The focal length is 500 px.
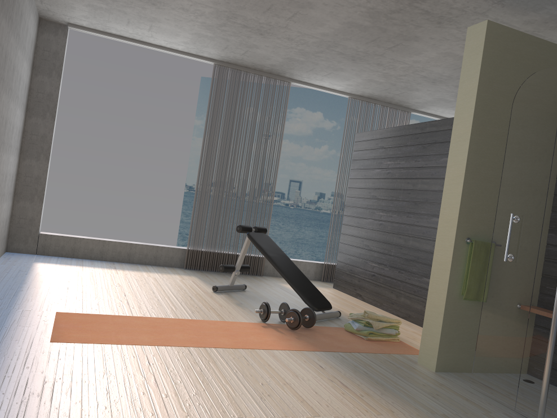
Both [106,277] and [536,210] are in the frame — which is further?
[106,277]

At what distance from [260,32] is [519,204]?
326cm

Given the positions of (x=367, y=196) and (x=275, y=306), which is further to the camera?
(x=367, y=196)

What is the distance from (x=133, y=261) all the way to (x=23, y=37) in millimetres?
2862

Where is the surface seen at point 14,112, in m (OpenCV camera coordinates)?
(-2.64, -0.96, 4.98)

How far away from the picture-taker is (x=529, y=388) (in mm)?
2857

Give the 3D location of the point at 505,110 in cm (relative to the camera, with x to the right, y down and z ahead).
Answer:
(165, -71, 363)

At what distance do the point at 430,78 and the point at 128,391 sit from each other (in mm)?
4986

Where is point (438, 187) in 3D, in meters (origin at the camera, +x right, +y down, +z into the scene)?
(1.64, -0.22, 5.11)

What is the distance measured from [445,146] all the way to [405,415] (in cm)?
316

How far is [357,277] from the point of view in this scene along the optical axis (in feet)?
20.7

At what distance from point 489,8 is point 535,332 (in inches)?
98.6

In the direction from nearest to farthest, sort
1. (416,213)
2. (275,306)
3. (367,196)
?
1. (275,306)
2. (416,213)
3. (367,196)

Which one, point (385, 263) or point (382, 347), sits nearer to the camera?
point (382, 347)

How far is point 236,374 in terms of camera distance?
9.50 ft

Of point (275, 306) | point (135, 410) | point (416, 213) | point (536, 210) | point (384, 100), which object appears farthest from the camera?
point (384, 100)

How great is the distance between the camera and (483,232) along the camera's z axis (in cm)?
363

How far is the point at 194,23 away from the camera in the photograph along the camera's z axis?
5251 millimetres

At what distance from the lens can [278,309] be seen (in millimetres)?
4462

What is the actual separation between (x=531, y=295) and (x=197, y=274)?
13.8ft

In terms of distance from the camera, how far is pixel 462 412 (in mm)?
2830

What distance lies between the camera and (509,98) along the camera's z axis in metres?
3.64

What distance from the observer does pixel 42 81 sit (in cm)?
589
